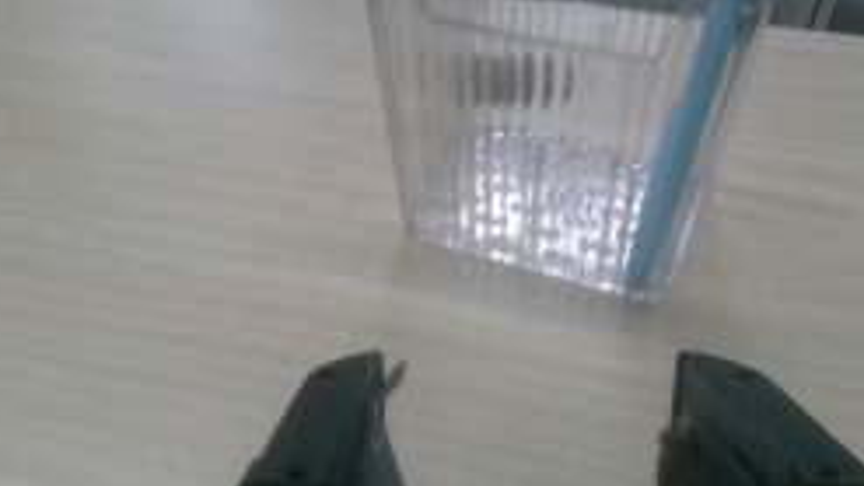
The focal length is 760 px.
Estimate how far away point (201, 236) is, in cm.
28.2
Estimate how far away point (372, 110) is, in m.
0.337
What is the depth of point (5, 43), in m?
0.385
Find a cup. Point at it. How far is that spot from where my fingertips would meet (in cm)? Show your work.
Where the fingertips would meet: at (520, 404), depth ≈ 11.2 cm
Cup: at (561, 47), depth ≈ 19.5 cm
Ahead = object depth − fingertip depth = 19.5 − 11.2 = 8.3 cm
Right of the fingertips ≈ 1.7 cm
Down from the fingertips ≈ -8.7 cm
Total distance = √(ahead² + right² + down²) = √(8.3² + 1.7² + (-8.7)²) = 12.1 cm
